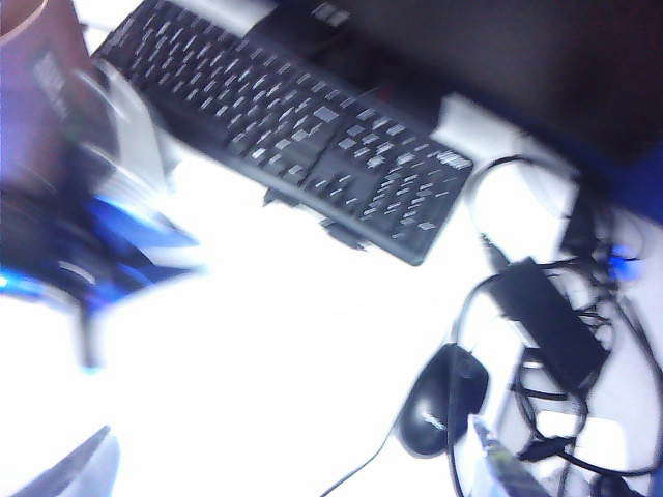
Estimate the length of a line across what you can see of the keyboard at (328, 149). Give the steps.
True size ≈ 43.9 cm
Edge pixels: (124, 20), (444, 222)
Size in pixels = √((444 − 124)² + (222 − 20)²) = 378 px
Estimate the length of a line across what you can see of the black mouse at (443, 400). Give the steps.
True size ≈ 10.4 cm
Edge pixels: (411, 450), (473, 356)
Size in pixels = √((473 − 411)² + (450 − 356)²) = 113 px
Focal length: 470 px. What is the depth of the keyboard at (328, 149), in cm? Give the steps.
Distance from the camera = focal length × true size / size in pixels = 470 × 43.9 / 378 = 54.6 cm
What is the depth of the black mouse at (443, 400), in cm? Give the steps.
Distance from the camera = focal length × true size / size in pixels = 470 × 10.4 / 113 = 43.3 cm
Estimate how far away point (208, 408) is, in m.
0.422
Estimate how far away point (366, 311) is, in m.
0.478
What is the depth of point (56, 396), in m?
0.431
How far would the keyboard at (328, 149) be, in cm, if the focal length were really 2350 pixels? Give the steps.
Distance from the camera = focal length × true size / size in pixels = 2350 × 43.9 / 378 = 272.9 cm
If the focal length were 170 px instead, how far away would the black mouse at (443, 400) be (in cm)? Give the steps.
Distance from the camera = focal length × true size / size in pixels = 170 × 10.4 / 113 = 15.6 cm
